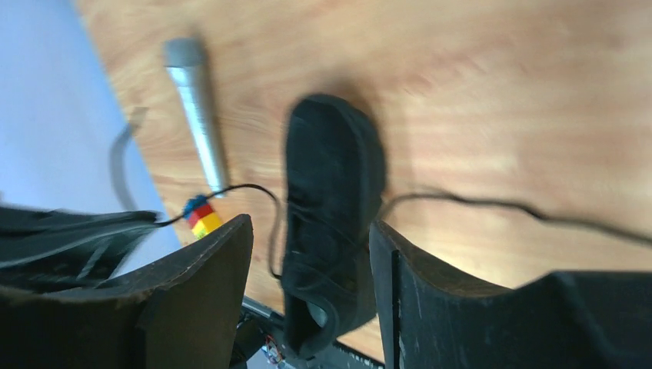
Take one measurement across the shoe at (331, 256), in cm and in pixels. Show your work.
True span ≈ 24.3 cm
Edges: (328, 345), (338, 97)
Span in the image = sqrt((338 - 328)^2 + (345 - 97)^2) = 248 px
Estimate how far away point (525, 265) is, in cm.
26.4
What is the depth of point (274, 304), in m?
0.603
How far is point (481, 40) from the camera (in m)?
0.221
